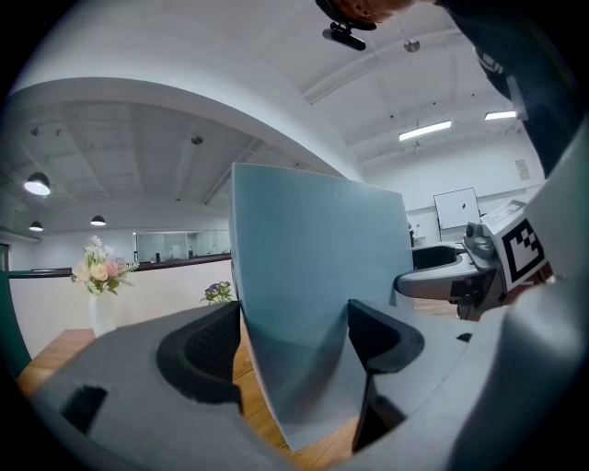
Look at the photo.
Along the optical axis, what's the offset from the spot at pixel (188, 141) to the spot at pixel (215, 164)?
roughly 100 cm

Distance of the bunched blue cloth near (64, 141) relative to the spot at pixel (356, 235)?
I'd need a view that shows the bunched blue cloth, and this one doesn't.

Could you estimate how far the spot at pixel (348, 152) is from the camera?
roughly 302 cm

